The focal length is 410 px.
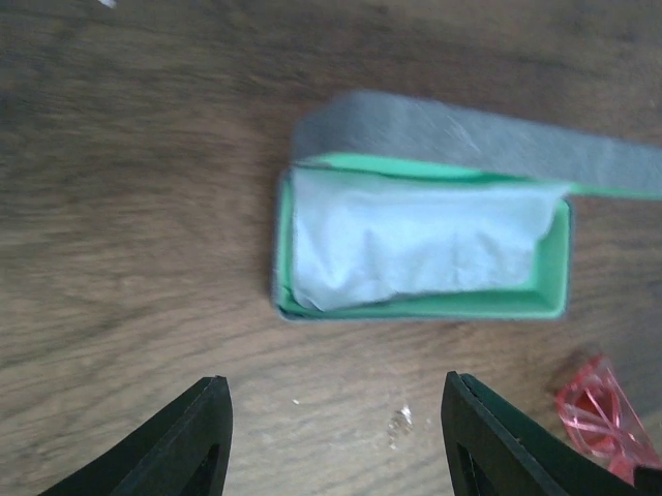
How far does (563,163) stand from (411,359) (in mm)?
122

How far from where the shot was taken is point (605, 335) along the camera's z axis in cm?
25.6

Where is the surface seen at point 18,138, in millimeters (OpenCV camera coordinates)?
(-118, -42, 149)

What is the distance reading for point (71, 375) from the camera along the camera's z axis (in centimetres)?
15.9

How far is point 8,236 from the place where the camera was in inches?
5.89

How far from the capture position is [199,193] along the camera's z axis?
17.1 cm

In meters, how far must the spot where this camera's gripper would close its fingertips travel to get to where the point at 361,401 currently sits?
0.115

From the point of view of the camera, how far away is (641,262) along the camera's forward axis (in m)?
0.264

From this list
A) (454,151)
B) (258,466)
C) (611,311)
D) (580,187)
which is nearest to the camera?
(454,151)

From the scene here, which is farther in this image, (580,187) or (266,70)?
(266,70)

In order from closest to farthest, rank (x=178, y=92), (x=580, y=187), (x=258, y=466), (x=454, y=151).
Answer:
(x=454, y=151)
(x=580, y=187)
(x=178, y=92)
(x=258, y=466)

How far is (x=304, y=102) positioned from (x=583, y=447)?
268 mm

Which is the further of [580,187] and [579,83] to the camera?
[579,83]

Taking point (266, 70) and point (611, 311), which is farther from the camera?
point (611, 311)

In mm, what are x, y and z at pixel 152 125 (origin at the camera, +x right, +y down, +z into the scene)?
(-74, -51, 163)

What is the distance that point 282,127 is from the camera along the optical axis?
0.594ft

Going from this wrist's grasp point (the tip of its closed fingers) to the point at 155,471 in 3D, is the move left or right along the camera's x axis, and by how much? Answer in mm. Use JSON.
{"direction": "left", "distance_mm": 27}

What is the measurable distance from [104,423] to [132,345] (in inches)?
1.32

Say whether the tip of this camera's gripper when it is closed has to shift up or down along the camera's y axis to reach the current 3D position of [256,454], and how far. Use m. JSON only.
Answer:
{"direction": "down", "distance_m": 0.059}

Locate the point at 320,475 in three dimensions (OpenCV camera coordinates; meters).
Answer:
(-0.007, 0.110, 0.197)

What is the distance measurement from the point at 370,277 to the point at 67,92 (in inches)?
5.73

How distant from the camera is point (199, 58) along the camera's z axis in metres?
0.168

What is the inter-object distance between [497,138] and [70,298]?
0.164 m

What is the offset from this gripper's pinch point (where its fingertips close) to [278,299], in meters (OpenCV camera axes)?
(-0.025, -0.014, 0.081)

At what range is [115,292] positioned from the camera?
0.163 metres

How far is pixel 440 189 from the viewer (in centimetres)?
18.7

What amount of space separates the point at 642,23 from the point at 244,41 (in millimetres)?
249
